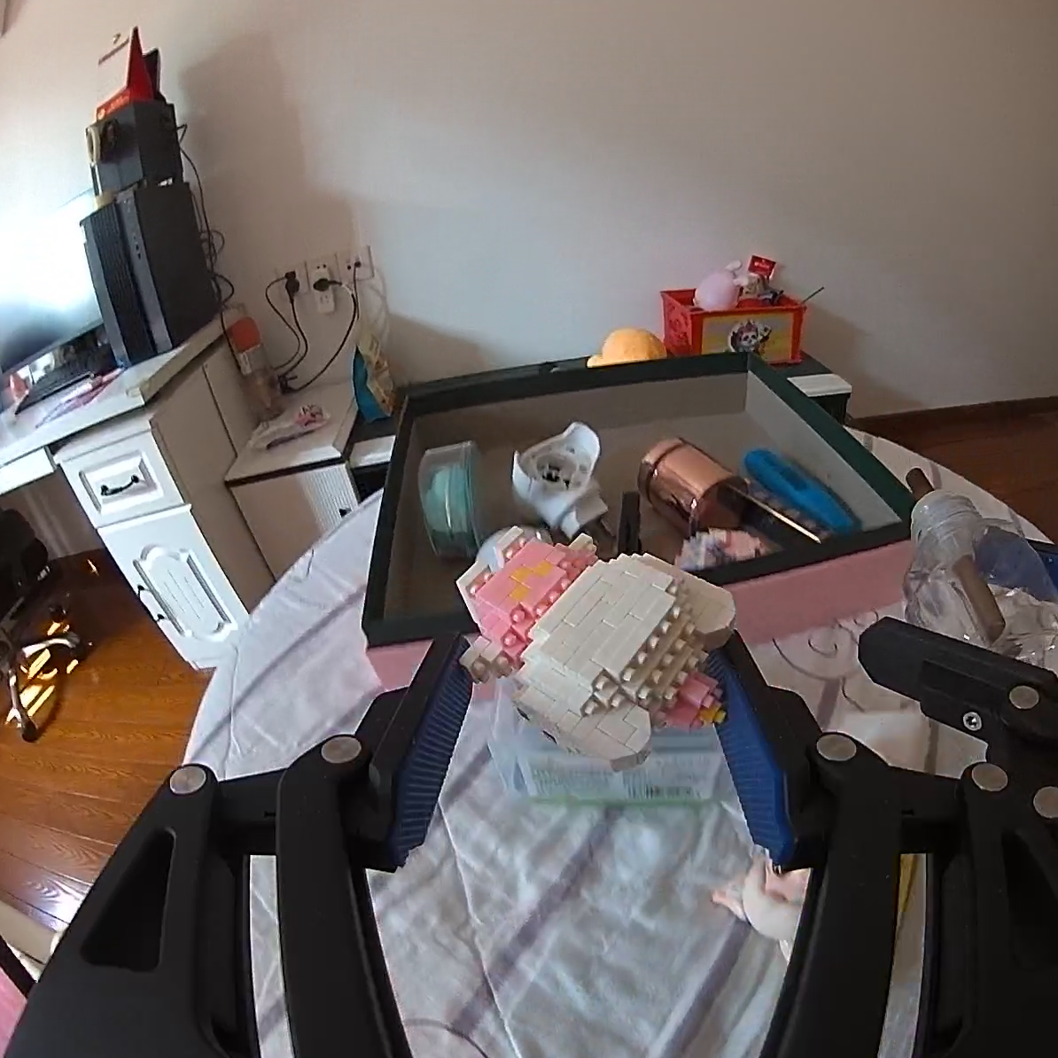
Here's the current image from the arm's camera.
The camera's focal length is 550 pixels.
<question>Which is it for the pink-white brick toy to reach the copper cylinder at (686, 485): farther from the camera, or closer to it?</question>
<answer>farther</answer>
<question>In the image, to move the copper cylinder to the pink-white brick toy, is the direction down or up?</question>
<answer>down</answer>
<question>Is the copper cylinder less than 0.8 in wide?</question>
<answer>no</answer>
